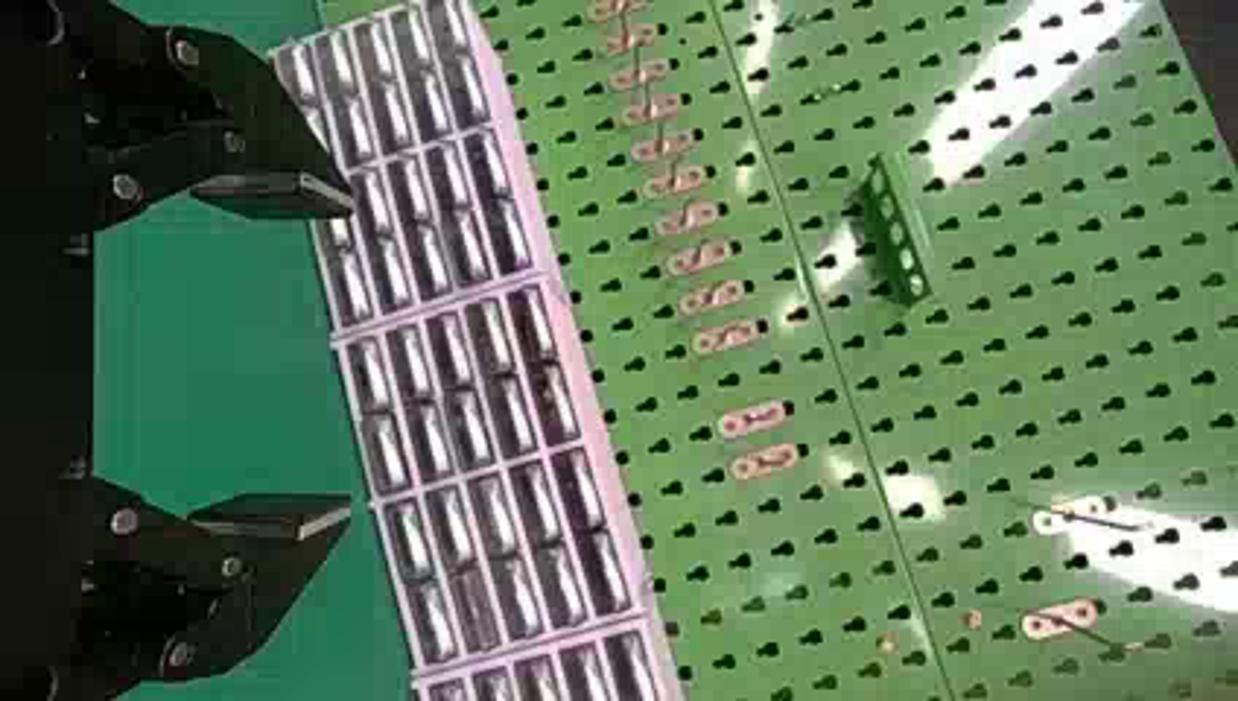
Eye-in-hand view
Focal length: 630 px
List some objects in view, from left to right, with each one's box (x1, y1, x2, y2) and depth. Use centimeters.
green pegboard panel: [96, 0, 409, 701], 45.4 cm
green pegboard panel: [479, 0, 1238, 701], 71.1 cm
green terminal block: [861, 155, 934, 304], 69.7 cm

